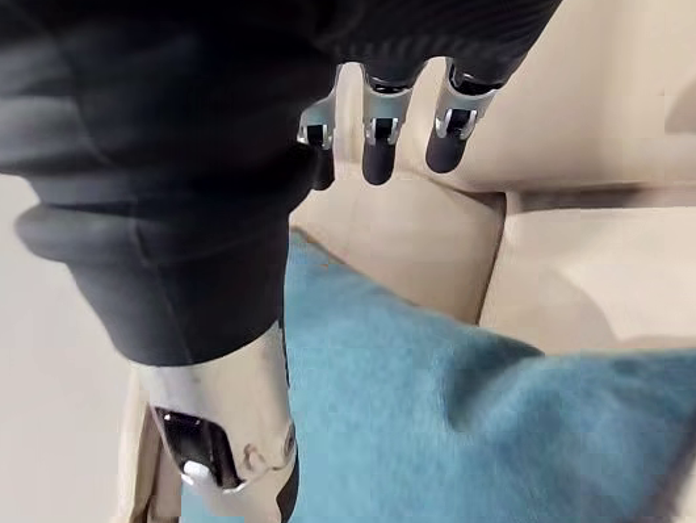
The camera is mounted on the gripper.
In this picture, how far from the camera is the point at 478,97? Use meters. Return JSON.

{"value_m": 0.130}

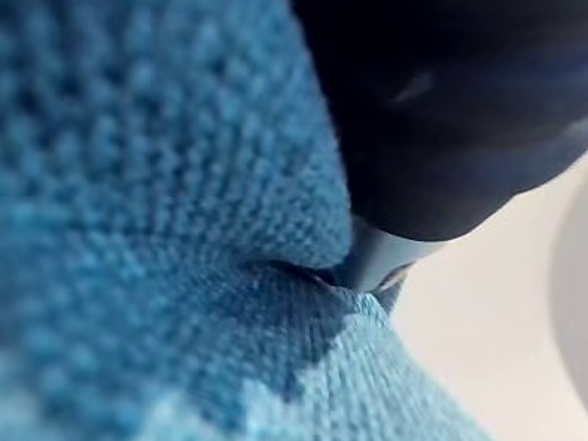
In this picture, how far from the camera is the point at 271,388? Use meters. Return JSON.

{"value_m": 0.068}

